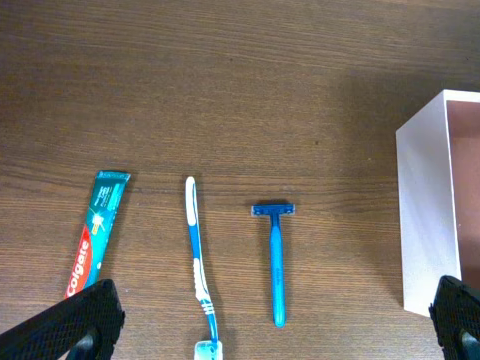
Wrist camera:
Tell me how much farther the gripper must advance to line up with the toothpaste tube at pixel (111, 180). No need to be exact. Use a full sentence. The toothpaste tube at pixel (111, 180) lies ahead of the gripper tips, along the gripper axis, by 21 centimeters.
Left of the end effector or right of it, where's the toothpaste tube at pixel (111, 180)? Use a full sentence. The side of the gripper that the toothpaste tube at pixel (111, 180) is on is the left.
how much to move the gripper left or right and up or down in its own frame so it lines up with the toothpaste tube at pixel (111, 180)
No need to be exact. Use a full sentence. The alignment correction needed for the toothpaste tube at pixel (111, 180) in the end effector's frame is 16 centimeters left and 7 centimeters down.
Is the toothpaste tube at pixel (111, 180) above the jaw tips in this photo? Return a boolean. True.
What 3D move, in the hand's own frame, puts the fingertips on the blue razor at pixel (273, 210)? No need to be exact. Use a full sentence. Using the gripper's own axes, the move from the fingertips to the blue razor at pixel (273, 210) is 1 centimeter left, 9 centimeters down and 20 centimeters forward.
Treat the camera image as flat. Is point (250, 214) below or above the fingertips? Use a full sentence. In the camera image, point (250, 214) is above the fingertips.
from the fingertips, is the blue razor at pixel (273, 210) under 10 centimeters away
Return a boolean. false
